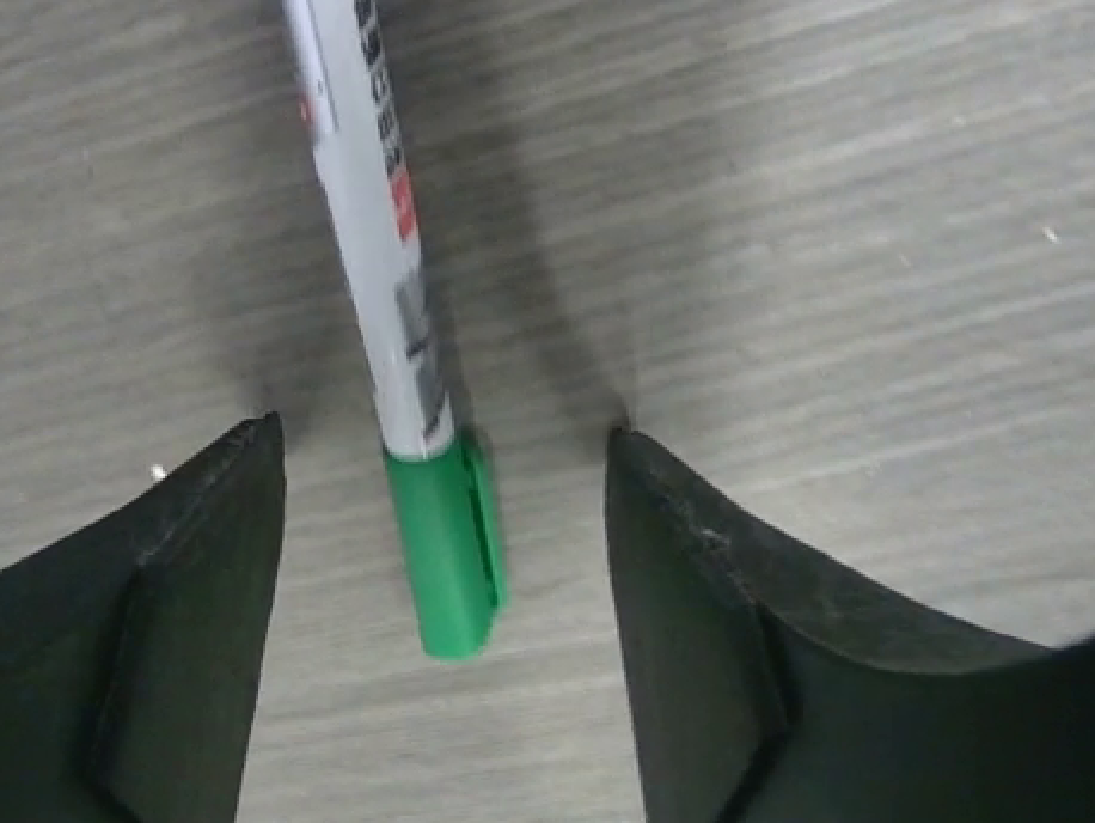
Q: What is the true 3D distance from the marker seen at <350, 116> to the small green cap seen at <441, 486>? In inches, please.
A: 2.2 in.
